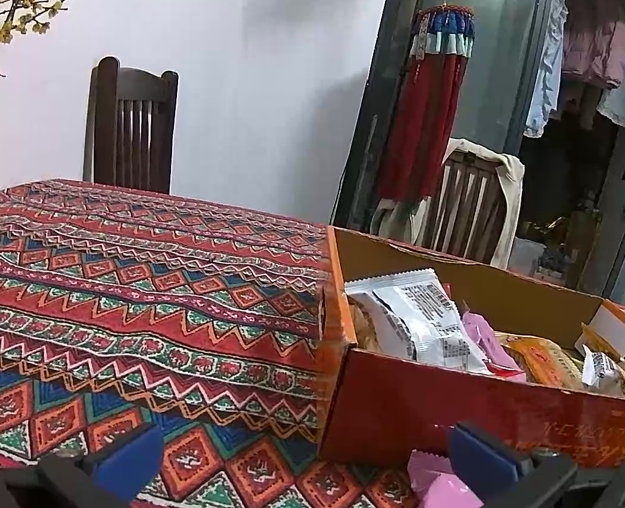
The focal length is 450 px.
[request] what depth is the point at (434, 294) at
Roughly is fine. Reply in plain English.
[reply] Relative to the camera, the point at (434, 294) sits at a depth of 0.26 m.
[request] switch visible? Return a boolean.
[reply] False
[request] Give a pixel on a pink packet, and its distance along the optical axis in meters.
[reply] (441, 501), 0.18 m
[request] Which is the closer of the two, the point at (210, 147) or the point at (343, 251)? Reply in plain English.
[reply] Measured from the camera, the closer of the point at (210, 147) and the point at (343, 251) is the point at (343, 251).
